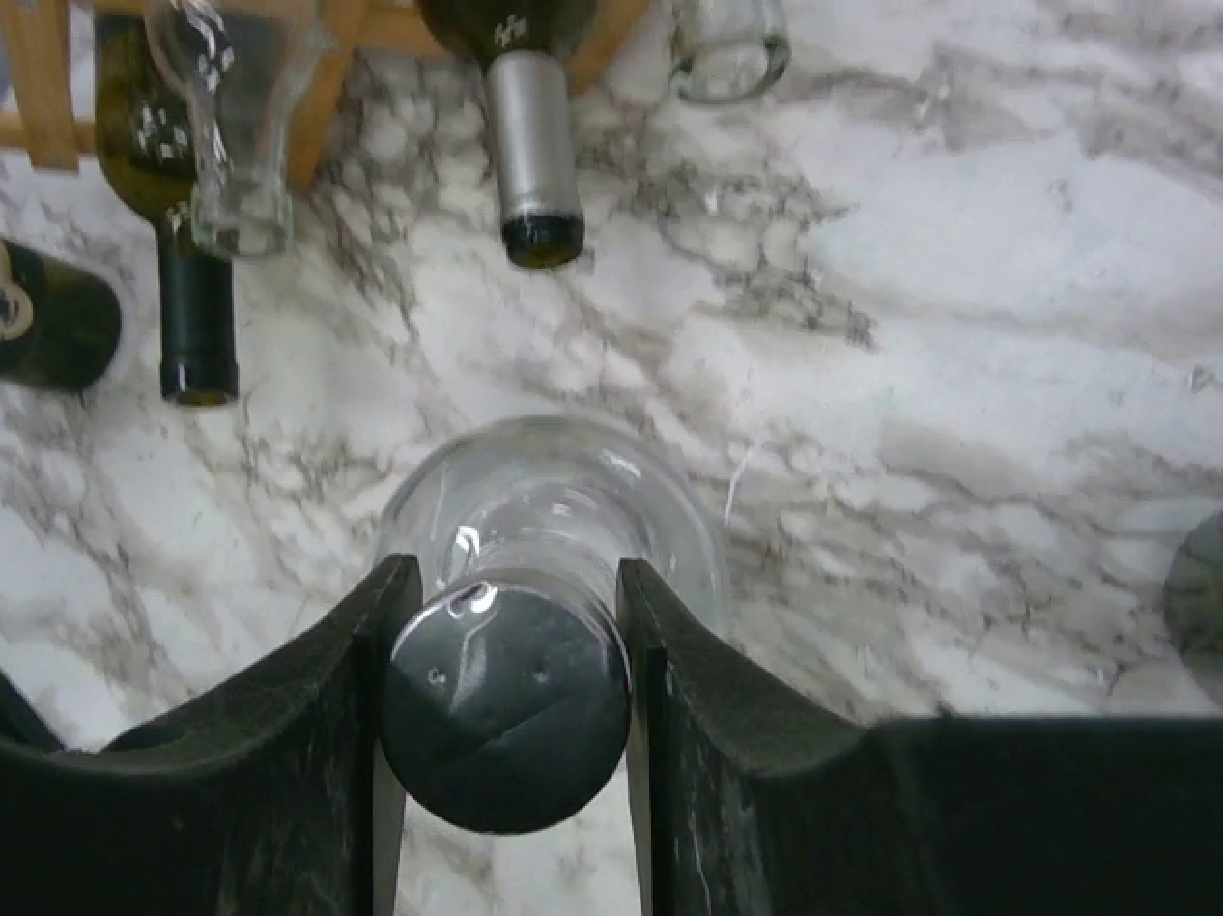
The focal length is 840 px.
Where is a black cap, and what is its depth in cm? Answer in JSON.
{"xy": [507, 708], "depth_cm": 11.1}
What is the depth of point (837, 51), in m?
0.34
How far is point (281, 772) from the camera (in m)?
0.07
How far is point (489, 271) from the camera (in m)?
0.39
